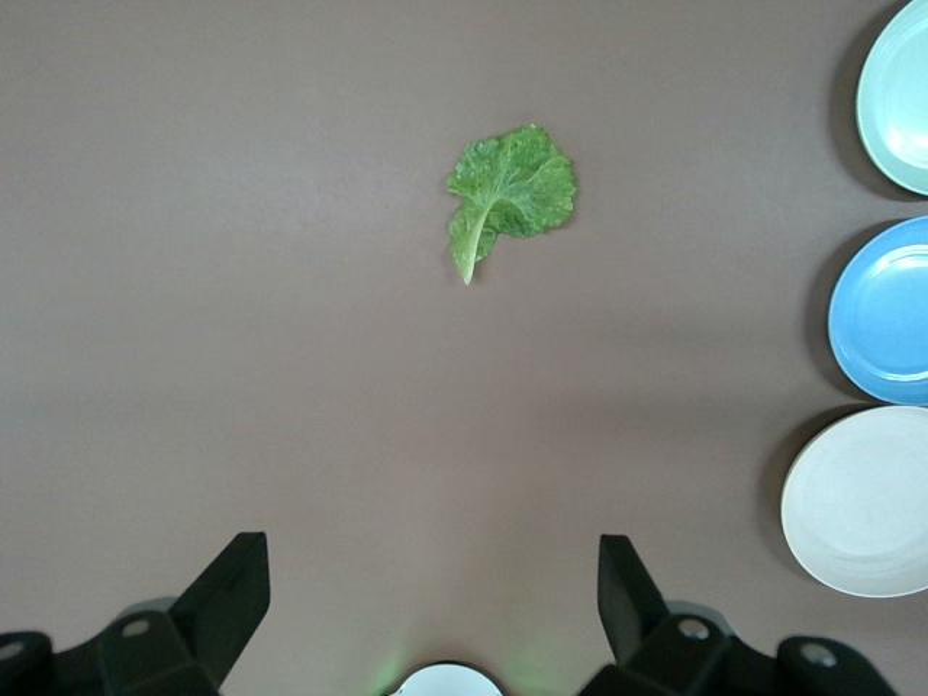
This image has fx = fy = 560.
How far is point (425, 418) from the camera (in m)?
0.65
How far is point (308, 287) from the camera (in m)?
0.63
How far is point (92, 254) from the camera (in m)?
0.64
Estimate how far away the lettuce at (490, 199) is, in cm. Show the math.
True span ≈ 13.7 cm
Opposite edges: (449, 226), (562, 154)
Span in the image = √((562 - 449)² + (226 - 154)²) = 134 px
Distance = focal length · true span / span in the image = 560 · 13.7 / 134 = 57.3 cm
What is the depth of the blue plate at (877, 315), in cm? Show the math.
True span ≈ 16.8 cm
Opposite edges: (877, 237), (877, 398)
Span in the image = 398 - 237 = 161 px
Distance = focal length · true span / span in the image = 560 · 16.8 / 161 = 58.4 cm
